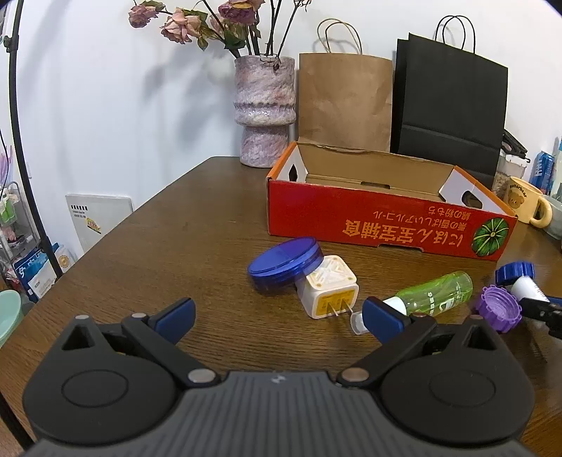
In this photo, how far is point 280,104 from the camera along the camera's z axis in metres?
0.473

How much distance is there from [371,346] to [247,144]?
1.546 feet

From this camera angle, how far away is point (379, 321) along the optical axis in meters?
0.116

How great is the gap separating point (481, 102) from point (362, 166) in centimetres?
31.5

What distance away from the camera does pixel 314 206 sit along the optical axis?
28.1 cm

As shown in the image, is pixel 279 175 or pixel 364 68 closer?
pixel 279 175

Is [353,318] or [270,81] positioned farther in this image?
[270,81]

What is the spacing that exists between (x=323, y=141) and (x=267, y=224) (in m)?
0.300

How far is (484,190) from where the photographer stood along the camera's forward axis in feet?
1.040

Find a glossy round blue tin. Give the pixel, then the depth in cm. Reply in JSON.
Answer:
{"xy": [285, 264], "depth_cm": 20.5}

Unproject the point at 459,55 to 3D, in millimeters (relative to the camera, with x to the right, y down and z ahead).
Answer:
(366, -364, 340)

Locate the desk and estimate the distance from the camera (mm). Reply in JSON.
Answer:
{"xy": [176, 253], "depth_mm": 277}

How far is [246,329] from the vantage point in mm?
194

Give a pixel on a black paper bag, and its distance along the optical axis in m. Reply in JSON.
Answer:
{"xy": [450, 105], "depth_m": 0.399}

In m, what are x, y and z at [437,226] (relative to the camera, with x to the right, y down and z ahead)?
(0.182, -0.009, 0.263)

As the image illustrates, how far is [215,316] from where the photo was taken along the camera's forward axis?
8.06 inches

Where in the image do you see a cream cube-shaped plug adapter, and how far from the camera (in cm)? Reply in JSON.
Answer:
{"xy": [328, 288], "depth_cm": 19.1}

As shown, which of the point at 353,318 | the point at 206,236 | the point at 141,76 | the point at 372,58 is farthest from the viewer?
the point at 141,76

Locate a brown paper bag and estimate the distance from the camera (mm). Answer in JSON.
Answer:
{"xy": [344, 102], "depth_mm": 487}

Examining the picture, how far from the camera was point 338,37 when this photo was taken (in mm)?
464

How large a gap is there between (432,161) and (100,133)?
37.73 inches

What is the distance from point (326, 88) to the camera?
0.489 metres
